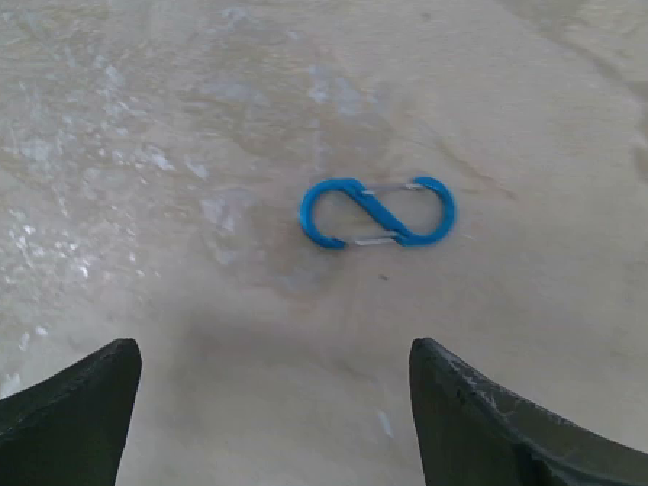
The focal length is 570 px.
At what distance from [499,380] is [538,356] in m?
0.017

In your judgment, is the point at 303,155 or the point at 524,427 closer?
the point at 524,427

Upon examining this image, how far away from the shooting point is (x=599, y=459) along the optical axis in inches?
2.84

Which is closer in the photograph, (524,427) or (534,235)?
(524,427)

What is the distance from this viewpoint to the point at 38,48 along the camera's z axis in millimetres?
175

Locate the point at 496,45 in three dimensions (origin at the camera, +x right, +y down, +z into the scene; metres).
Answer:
(0.060, -0.068, 0.199)

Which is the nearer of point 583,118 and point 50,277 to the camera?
point 50,277

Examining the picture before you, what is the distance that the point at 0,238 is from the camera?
0.171m

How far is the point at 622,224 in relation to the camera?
204 mm

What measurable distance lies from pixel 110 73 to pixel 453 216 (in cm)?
12.0

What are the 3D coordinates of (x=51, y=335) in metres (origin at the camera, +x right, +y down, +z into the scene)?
(-0.085, 0.029, 0.172)

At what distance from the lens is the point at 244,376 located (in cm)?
18.1

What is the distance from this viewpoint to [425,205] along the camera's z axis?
192mm

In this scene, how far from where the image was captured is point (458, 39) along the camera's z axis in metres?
0.197

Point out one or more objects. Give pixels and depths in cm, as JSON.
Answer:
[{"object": "blue S-clip", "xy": [377, 212], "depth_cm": 18.5}]

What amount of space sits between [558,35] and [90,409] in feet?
0.628

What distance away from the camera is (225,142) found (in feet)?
0.601

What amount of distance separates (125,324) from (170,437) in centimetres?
3.9
